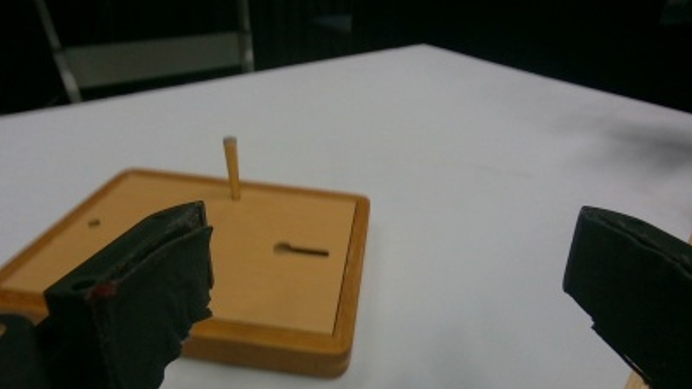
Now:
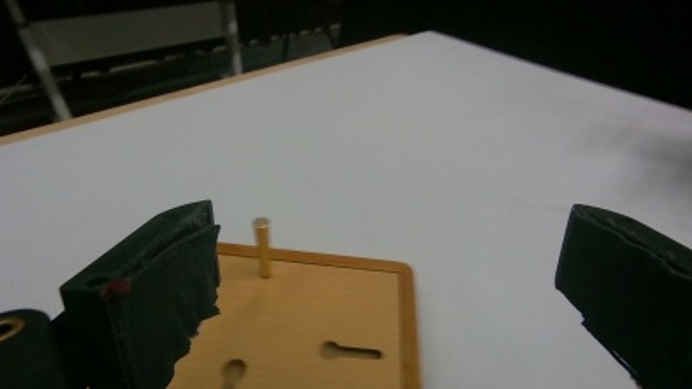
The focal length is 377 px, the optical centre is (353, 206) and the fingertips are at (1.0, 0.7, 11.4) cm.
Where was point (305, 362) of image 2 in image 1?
[259, 256]
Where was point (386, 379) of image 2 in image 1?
[330, 271]
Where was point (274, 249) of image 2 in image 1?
[247, 183]
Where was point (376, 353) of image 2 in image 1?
[324, 254]
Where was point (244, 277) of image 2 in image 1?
[217, 199]
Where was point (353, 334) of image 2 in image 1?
[306, 239]
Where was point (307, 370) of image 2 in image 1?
[260, 263]
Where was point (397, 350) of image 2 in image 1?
[344, 252]
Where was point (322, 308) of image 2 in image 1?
[282, 221]
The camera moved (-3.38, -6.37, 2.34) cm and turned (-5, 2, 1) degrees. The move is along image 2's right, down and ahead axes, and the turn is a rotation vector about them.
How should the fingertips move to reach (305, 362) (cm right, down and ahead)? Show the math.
Match in image 1: (259, 256)
Lens distortion: small
Without the rotation = (259, 256) rotated by (5, -2, -1) degrees = (246, 225)
Parallax in y = 225 - 362 = -137 px
Pixels from centre = 225 - 206 = 19 px
Depth = (focal length * move down - pixels from centre * move ahead) / parallax = (377 * (-6.37) - 19 * 2.34) / (-137) = (-2401.49 - 44.46) / (-137) = -2445.95 / (-137) = 17.9 cm
Right of the camera = (x - centre x) * depth / focal length = (305 - 353) * 17.9 / 377 = -2.3 cm
Down from the camera = (y - centre y) * depth / focal length = (362 - 206) * 17.9 / 377 = 7.4 cm
From the fingertips = (right, down, depth) - fingertips = (-2.3, 7.4, 17.9) - (1.0, 0.7, 11.4) = (-3.3, 6.7, 6.5) cm
Between the fingers? no
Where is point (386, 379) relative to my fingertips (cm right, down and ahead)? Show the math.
Match in image 1: (330, 271)
Lens distortion: small
Without the rotation = (330, 271) rotated by (5, -2, -1) degrees = (318, 238)
Parallax in y = 238 - 379 = -141 px
Pixels from centre = 238 - 206 = 32 px
Depth = (focal length * move down - pixels from centre * move ahead) / parallax = (377 * (-6.37) - 32 * 2.34) / (-141) = (-2401.49 - 74.88) / (-141) = -2476.37 / (-141) = 17.6 cm
Right of the camera = (x - centre x) * depth / focal length = (386 - 353) * 17.6 / 377 = 1.5 cm
Down from the camera = (y - centre y) * depth / focal length = (379 - 206) * 17.6 / 377 = 8.1 cm
From the fingertips = (right, down, depth) - fingertips = (1.5, 8.1, 17.6) - (1.0, 0.7, 11.4) = (0.5, 7.4, 6.2) cm
Between the fingers? no
